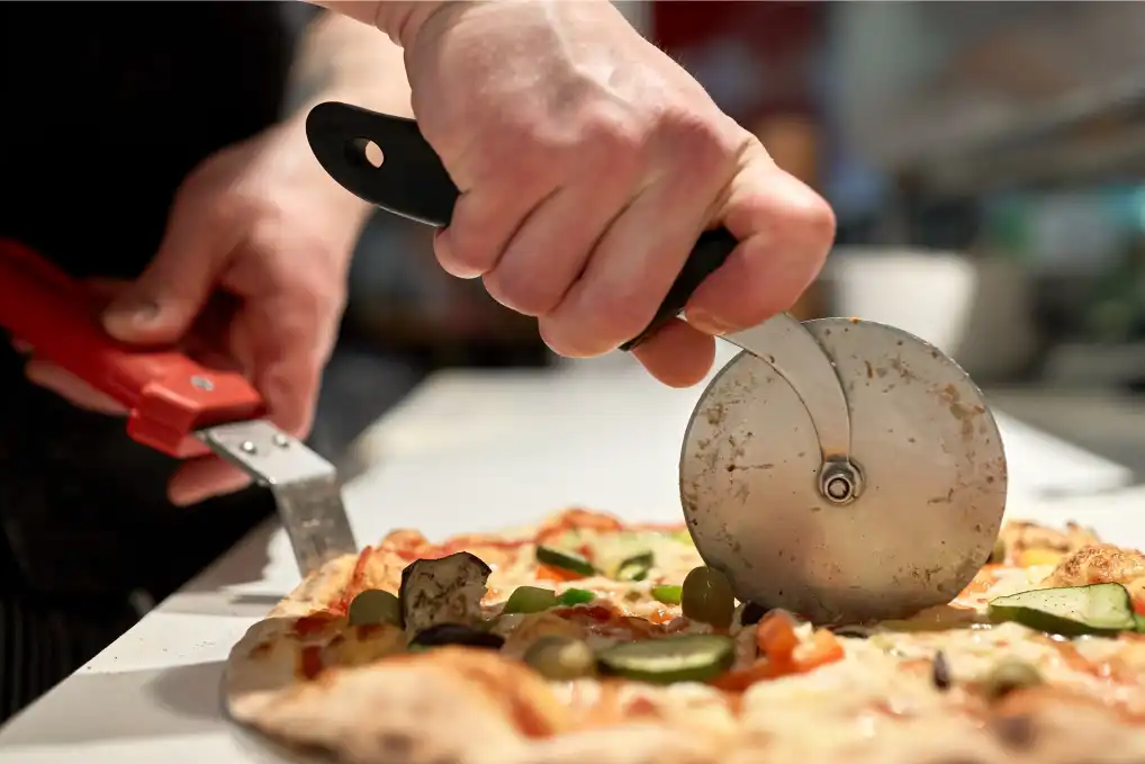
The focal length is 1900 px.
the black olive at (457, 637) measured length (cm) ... 2.6
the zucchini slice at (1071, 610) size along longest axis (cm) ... 4.6
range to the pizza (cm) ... 53.9
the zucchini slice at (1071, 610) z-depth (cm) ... 58.3
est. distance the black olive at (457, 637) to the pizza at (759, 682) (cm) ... 9.2
